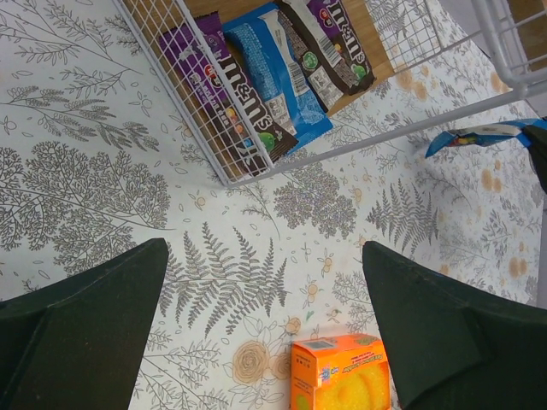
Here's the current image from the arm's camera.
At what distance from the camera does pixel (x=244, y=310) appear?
318 millimeters.
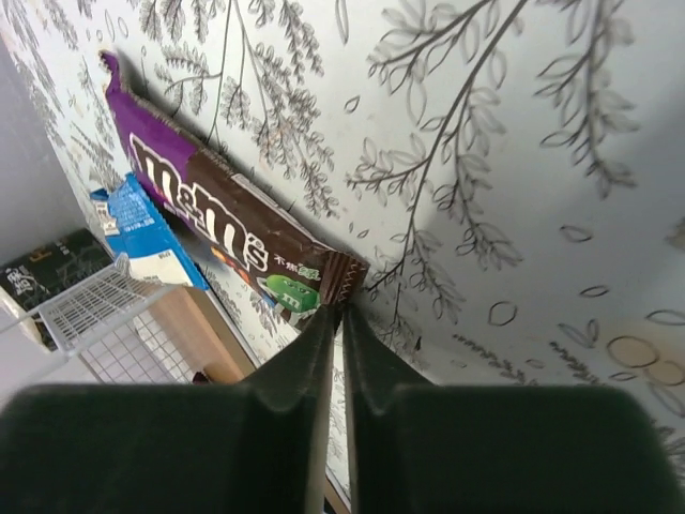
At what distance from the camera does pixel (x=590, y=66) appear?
60 millimeters.
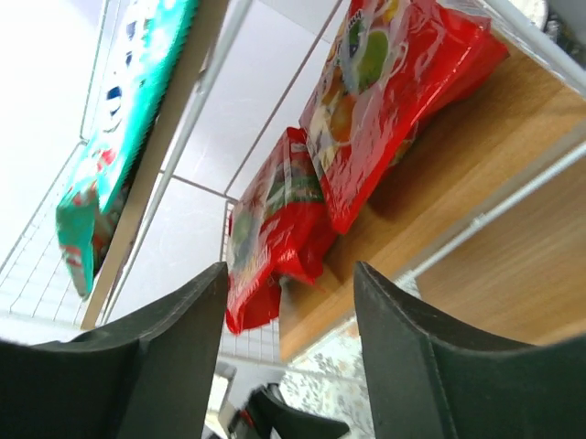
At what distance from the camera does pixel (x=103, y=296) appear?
231 millimeters.
